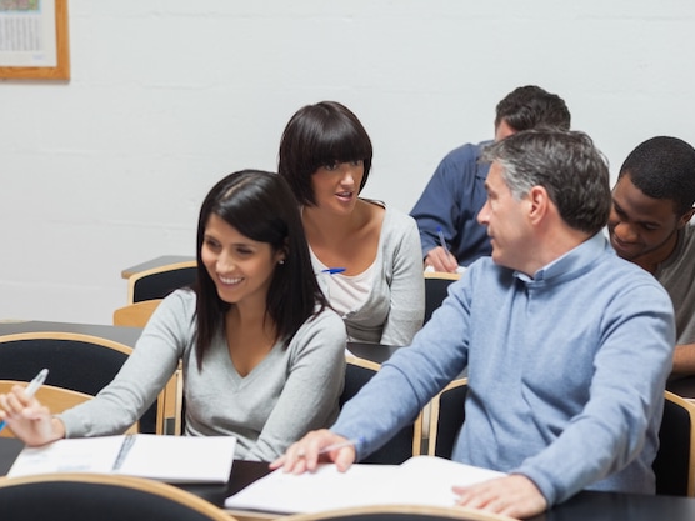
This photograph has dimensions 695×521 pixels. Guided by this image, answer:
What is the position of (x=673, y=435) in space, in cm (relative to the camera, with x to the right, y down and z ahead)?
(62, 33, 196)

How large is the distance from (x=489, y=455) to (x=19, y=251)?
3.18 meters

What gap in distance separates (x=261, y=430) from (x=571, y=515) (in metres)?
0.68

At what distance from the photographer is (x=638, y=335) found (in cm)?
157

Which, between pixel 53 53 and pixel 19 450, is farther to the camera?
pixel 53 53

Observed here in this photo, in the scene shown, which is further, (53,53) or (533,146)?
(53,53)

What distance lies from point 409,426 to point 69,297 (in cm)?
275

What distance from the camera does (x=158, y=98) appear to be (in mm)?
4169

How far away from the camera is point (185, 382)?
1.92 meters

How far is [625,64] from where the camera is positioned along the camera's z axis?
3.70 metres

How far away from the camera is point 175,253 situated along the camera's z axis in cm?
426

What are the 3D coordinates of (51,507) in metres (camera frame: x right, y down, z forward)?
(-0.36, 0.30, 1.26)

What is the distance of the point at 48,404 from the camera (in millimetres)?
1949

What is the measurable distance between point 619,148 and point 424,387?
2.25m

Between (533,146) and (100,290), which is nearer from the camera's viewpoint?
(533,146)

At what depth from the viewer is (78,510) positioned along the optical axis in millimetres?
1256

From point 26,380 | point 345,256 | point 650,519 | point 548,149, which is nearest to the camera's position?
point 650,519

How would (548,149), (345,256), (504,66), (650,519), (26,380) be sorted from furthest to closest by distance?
1. (504,66)
2. (345,256)
3. (26,380)
4. (548,149)
5. (650,519)

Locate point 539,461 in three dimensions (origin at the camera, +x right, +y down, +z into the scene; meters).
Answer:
(0.26, 0.27, 1.39)

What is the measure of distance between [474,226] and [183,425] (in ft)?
5.36

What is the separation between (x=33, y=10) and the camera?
4214 millimetres

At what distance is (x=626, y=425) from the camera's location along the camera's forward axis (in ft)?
4.83

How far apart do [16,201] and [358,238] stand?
2.21 metres
